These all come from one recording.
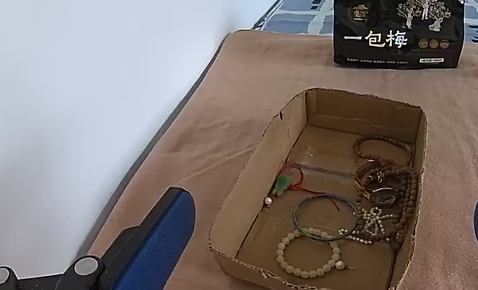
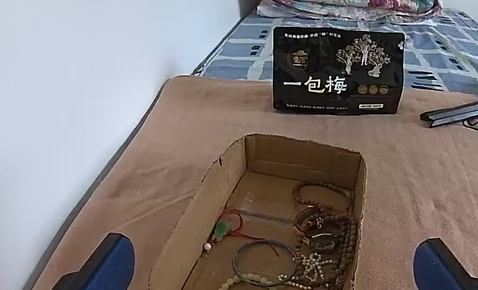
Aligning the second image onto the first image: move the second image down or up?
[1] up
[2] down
[1] up
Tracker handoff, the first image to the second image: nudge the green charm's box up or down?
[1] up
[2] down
[2] down
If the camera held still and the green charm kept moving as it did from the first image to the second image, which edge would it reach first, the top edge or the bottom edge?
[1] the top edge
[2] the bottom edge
[2] the bottom edge
